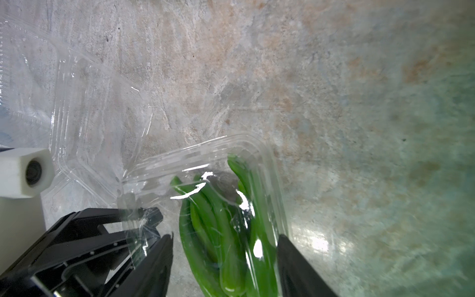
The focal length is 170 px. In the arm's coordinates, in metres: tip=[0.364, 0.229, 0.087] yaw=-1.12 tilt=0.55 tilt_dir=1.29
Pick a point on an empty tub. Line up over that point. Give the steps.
Empty tub: at (77, 108)
Where the gripper would land: (262, 196)
Gap right in the picture ≈ -0.308 m
Gap up in the picture ≈ 0.092 m
Picture right, in the arm's axes = (cos(yaw), sin(yaw)) = (cos(-1.12), sin(-1.12)) = (0.436, -0.900)
Picture up, in the arm's axes = (-sin(yaw), cos(yaw)) = (0.900, 0.436)
Move = gap right × picture right + gap up × picture up = -0.308 × (0.436, -0.900) + 0.092 × (0.900, 0.436) = (-0.051, 0.317) m
New position = tip + move = (0.364, 0.229) + (-0.051, 0.317) = (0.313, 0.546) m
Length of the move = √((-0.051)² + 0.317²) = 0.321 m
Already lined up (within 0.02 m)? 0.321 ≥ 0.02, so no
